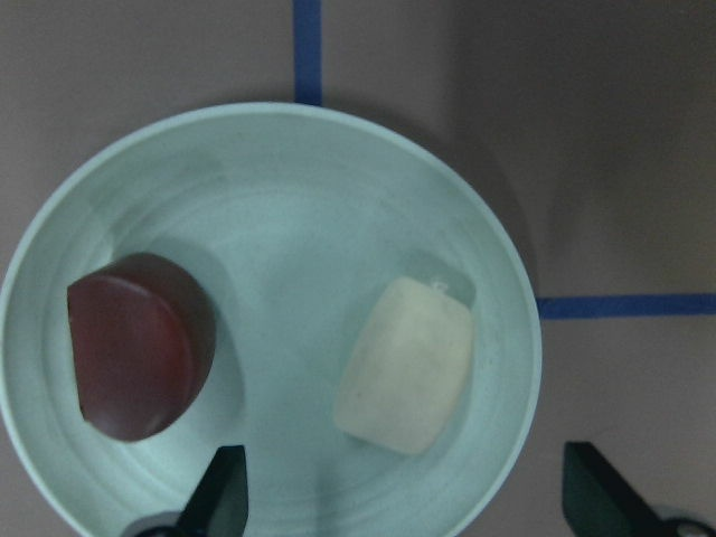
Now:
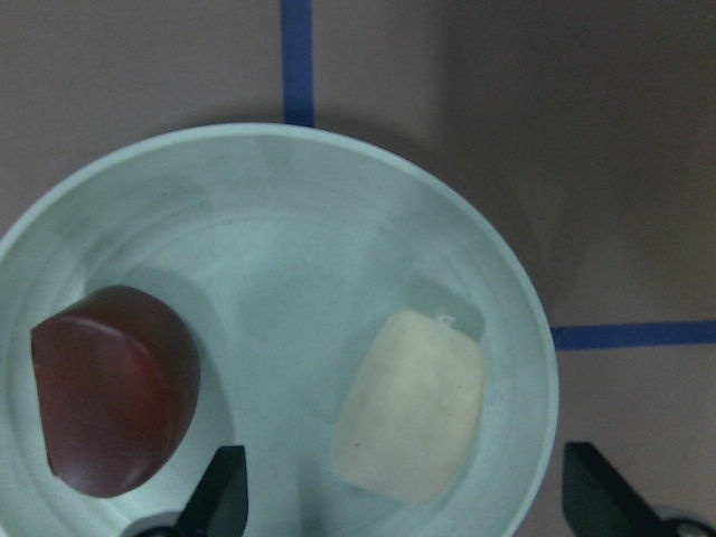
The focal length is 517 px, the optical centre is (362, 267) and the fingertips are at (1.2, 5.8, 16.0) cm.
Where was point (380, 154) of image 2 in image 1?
[382, 132]
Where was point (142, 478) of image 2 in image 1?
[163, 425]
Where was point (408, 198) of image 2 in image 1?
[408, 174]
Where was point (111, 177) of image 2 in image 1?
[139, 151]
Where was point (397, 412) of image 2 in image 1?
[395, 366]
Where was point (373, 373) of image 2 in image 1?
[373, 331]
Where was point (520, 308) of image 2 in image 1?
[509, 279]
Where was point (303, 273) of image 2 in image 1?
[311, 243]
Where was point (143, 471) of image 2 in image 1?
[164, 419]
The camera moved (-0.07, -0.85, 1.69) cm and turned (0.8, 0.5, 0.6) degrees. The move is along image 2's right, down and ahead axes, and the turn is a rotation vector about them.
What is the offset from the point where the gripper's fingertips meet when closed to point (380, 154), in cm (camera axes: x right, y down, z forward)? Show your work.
Match in image 1: (382, 132)
Lens distortion: small, but the parallax is too slight for a reliable depth
Estimated depth ≈ 15.6 cm
Right of the camera = (x − centre x) × depth / focal length = (380 − 362) × 15.6 / 517 = 0.5 cm
Down from the camera = (y − centre y) × depth / focal length = (154 − 267) × 15.6 / 517 = -3.4 cm
From the fingertips = (right, down, depth) − fingertips = (0.5, -3.4, 15.6) − (1.2, 5.8, 16.0) = (-0.7, -9.2, -0.4) cm
Would closing now pinch that exact spot? no
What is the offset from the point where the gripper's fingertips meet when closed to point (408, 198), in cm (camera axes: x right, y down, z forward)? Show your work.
Match in image 1: (408, 174)
Lens distortion: small
Without the rotation = (408, 174) rotated by (-0.8, -0.5, -0.6) degrees = (402, 181)
Parallax in y = 181 − 198 = -17 px
Pixels from centre = 181 − 267 = -86 px
Depth = (focal length × move down − pixels from centre × move ahead) / parallax = (517 × (-0.85) − (-86) × 1.69) / (-17) = (-439.45 − (-145.34)) / (-17) = -294.11 / (-17) = 17.3 cm
Right of the camera = (x − centre x) × depth / focal length = (408 − 362) × 17.3 / 517 = 1.5 cm
Down from the camera = (y − centre y) × depth / focal length = (198 − 267) × 17.3 / 517 = -2.3 cm
From the fingertips = (right, down, depth) − fingertips = (1.5, -2.3, 17.3) − (1.2, 5.8, 16.0) = (0.3, -8.1, 1.3) cm
Would closing now pinch that exact spot? no
